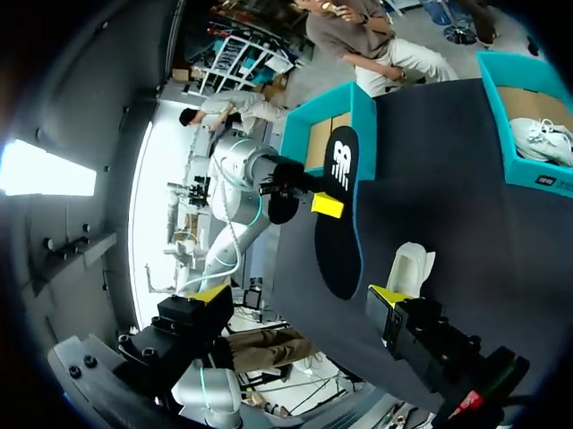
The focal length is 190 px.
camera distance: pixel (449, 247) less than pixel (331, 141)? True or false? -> False.
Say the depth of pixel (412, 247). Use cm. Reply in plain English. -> It's roughly 35.1 centimeters from the lens.
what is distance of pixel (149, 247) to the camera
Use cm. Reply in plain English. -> Around 347.5 centimeters.
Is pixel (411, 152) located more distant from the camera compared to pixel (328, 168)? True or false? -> True.
